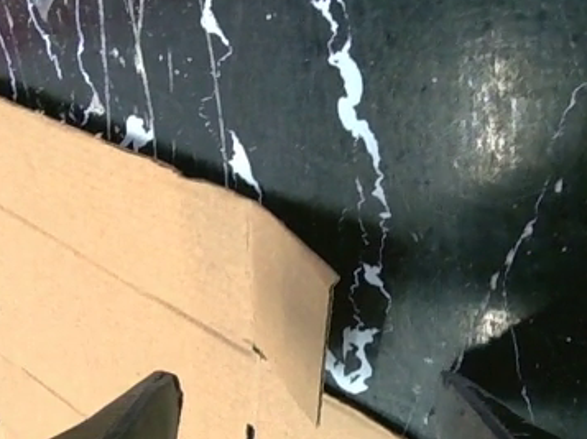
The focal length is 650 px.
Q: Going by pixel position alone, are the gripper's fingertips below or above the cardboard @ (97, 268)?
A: Below.
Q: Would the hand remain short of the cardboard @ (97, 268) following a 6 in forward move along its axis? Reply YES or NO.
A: NO.
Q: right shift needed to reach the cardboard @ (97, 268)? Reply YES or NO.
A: NO.
